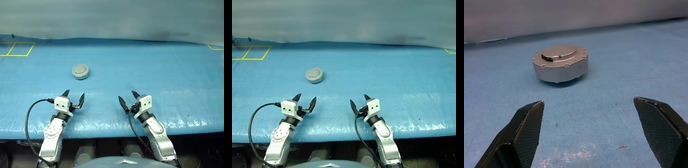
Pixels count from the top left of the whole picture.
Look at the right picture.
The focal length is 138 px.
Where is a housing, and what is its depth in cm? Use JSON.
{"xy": [560, 69], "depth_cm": 22.6}
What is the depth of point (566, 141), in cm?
15.5
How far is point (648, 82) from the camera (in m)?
0.232
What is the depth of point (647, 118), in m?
0.086
